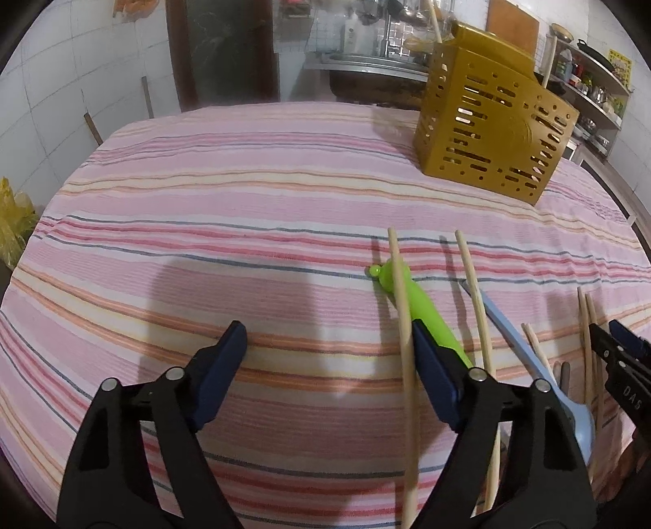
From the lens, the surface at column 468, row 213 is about 18 cm away.
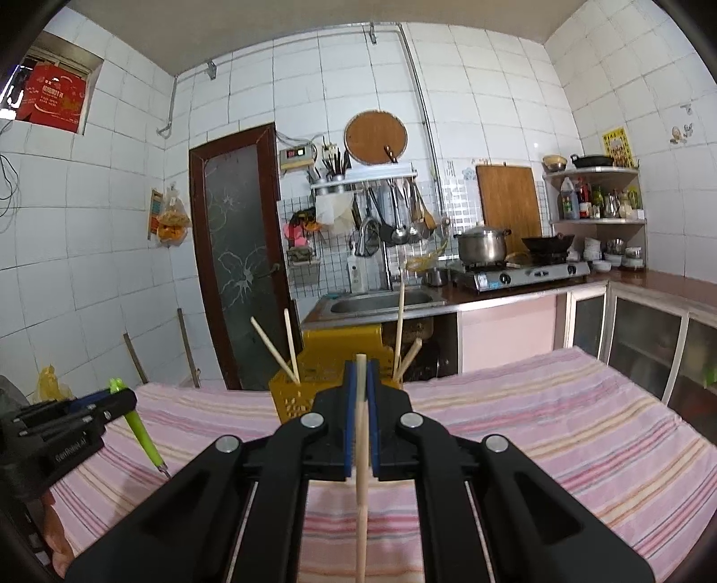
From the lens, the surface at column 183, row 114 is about 141 cm away.
